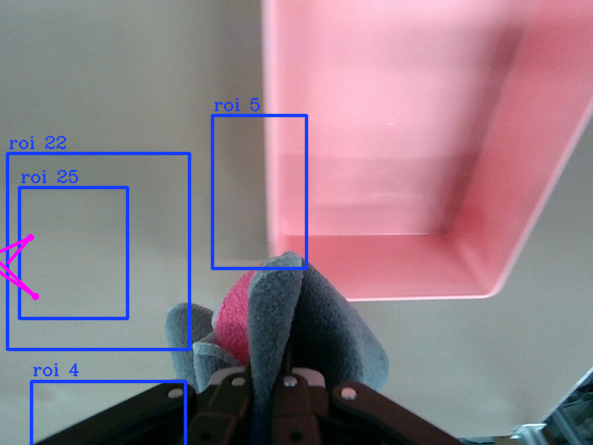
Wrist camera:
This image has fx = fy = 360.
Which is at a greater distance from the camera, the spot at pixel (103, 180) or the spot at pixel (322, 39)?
The spot at pixel (103, 180) is farther.

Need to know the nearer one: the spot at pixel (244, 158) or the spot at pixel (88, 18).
The spot at pixel (88, 18) is the nearer one.

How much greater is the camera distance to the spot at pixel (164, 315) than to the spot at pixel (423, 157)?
129 mm farther.

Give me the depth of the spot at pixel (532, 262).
Maybe 501 mm.

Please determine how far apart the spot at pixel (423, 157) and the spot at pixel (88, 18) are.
Around 340 mm.

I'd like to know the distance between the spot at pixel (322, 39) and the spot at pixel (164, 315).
I get 420 mm.

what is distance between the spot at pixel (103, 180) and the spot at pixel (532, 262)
Somewhere around 562 mm.

